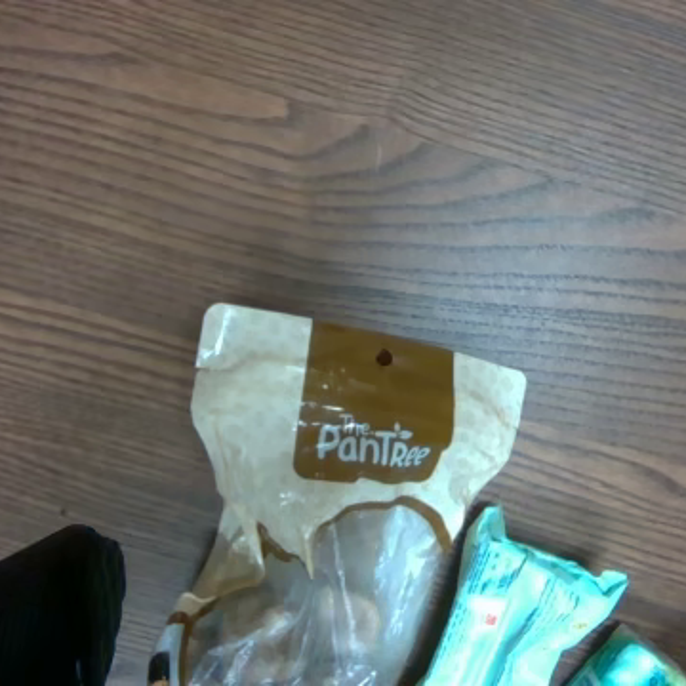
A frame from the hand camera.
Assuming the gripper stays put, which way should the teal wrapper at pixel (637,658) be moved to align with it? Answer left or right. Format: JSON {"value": "left"}
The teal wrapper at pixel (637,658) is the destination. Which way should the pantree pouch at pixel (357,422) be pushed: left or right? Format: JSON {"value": "right"}
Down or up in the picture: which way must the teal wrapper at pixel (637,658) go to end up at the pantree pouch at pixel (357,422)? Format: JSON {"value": "up"}
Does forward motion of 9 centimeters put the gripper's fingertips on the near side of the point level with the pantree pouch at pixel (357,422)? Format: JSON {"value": true}
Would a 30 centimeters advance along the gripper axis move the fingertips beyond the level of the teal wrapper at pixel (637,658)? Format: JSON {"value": true}
